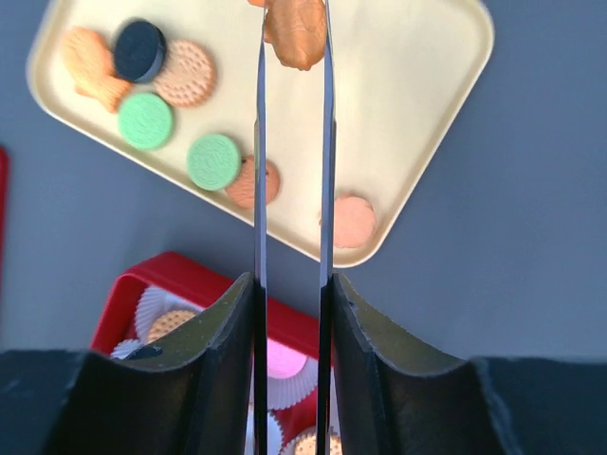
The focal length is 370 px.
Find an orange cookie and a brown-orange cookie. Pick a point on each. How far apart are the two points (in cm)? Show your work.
Orange cookie: at (85, 52), depth ≈ 27.8 cm
Brown-orange cookie: at (186, 80), depth ≈ 28.1 cm
Difference across the image ≈ 7.8 cm
Depth difference = 28.1 - 27.8 = 0.3 cm
Distance = √(difference across the image² + depth difference²) = √(7.8² + 0.3²) = 7.8 cm
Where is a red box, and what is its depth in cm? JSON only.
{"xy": [169, 272], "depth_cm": 27.3}
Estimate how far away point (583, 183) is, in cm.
28.5
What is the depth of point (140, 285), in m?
0.29
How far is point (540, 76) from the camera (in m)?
0.28
